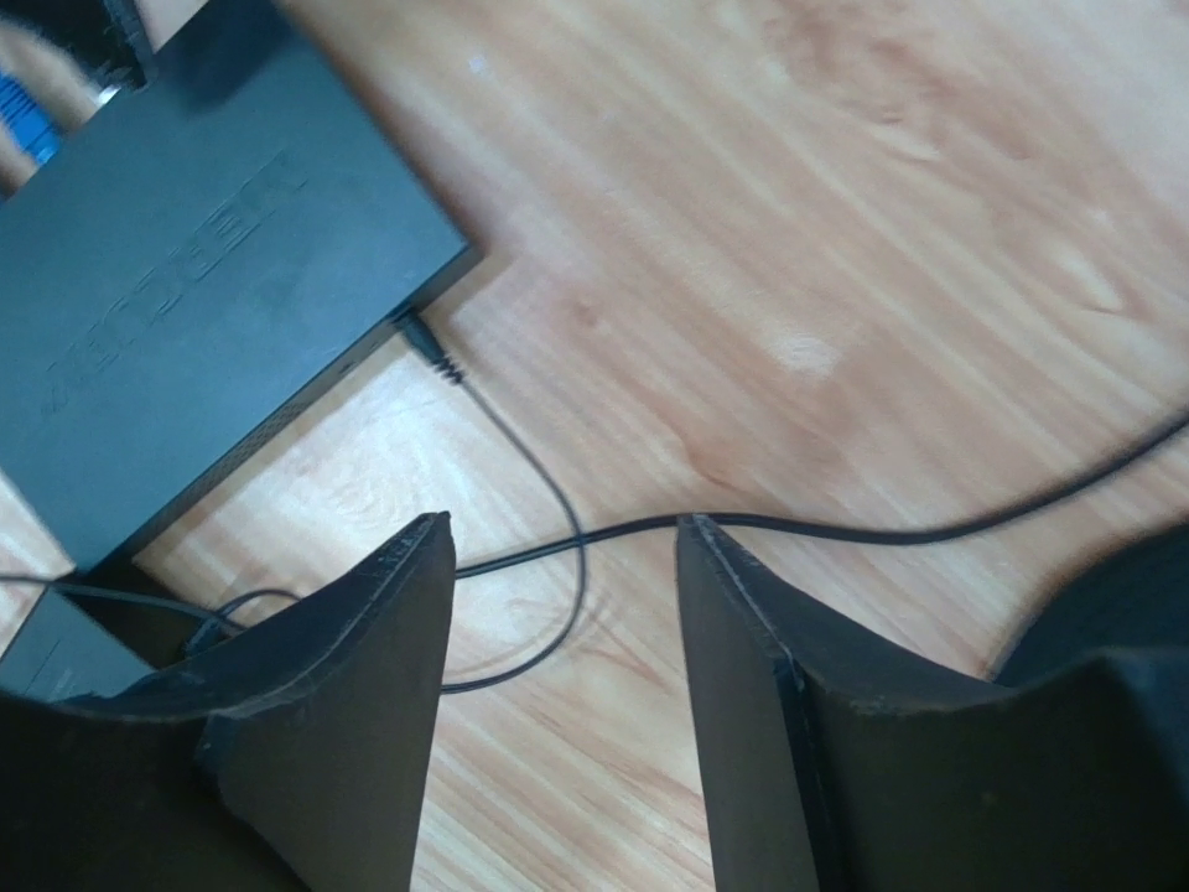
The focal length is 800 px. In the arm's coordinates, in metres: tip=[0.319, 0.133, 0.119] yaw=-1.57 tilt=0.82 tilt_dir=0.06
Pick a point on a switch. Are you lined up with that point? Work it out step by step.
Switch: pixel (212, 273)
Spot straight below the gripper: (587, 478)
Offset right in the picture ≈ -0.107 m
Offset up in the picture ≈ 0.062 m
Picture right, in the arm's axes = (cos(yaw), sin(yaw)) = (cos(-1.57), sin(-1.57)) = (0.001, -1.000)
Picture up, in the arm's axes = (-sin(yaw), cos(yaw)) = (1.000, 0.001)
Move = offset right × picture right + offset up × picture up = -0.107 × (0.001, -1.000) + 0.062 × (1.000, 0.001) = (0.062, 0.107) m
Target = tip + move = (0.319, 0.133) + (0.062, 0.107) = (0.381, 0.240) m
Distance to move = √(0.062² + 0.107²) = 0.124 m
Lined up (within 0.02 m)? 0.124 ≥ 0.02, so no
